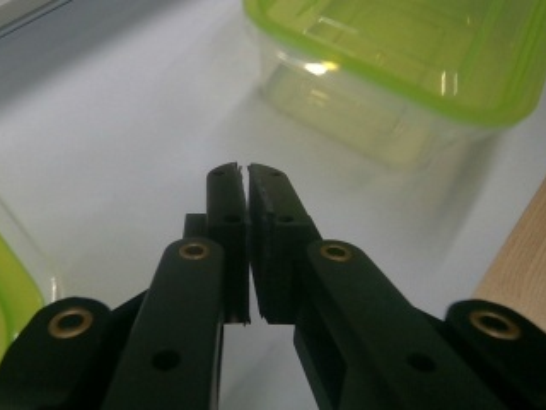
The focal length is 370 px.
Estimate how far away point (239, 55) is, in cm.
20.1
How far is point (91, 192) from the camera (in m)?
0.159
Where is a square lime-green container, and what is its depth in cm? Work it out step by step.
Location: (410, 76)
Opposite edges: (261, 83), (543, 83)
Apparent size = 543 - 261 = 282 px
Real size: about 15.5 cm
Depth = focal length * real size / apparent size = 370 * 15.5 / 282 = 20.3 cm
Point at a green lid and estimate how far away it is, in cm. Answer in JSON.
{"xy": [458, 53], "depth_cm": 20.9}
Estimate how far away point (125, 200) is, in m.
0.158
